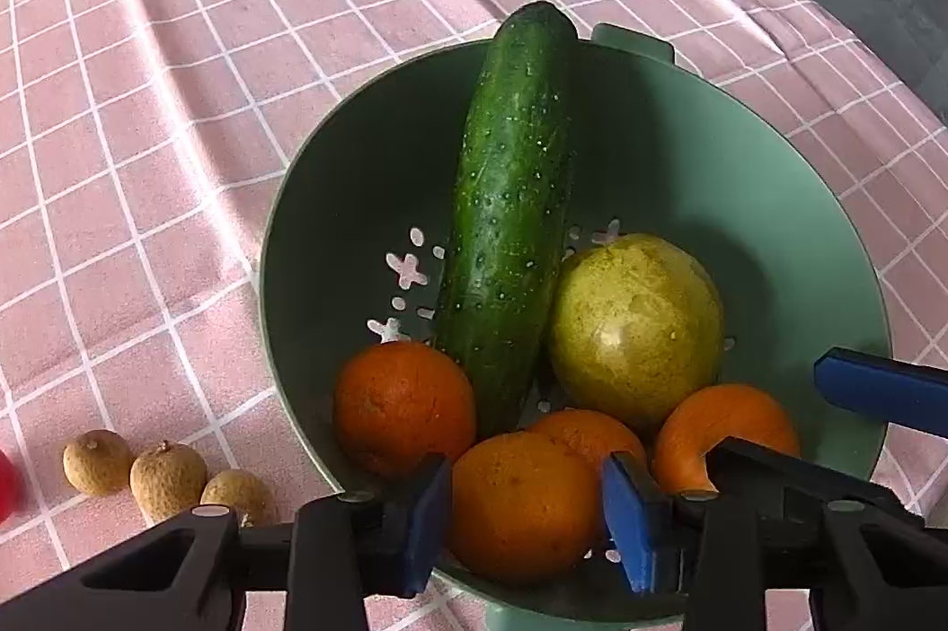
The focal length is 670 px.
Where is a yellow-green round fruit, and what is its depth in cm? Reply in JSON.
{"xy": [636, 325], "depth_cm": 20.6}
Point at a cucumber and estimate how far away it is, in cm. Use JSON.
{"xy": [515, 213], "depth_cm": 20.4}
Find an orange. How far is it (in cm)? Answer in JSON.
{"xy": [524, 505], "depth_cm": 16.7}
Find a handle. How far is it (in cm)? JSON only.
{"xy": [636, 42], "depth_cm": 23.8}
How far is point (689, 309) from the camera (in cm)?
21.0
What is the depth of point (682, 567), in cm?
9.8
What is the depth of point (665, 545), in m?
0.099
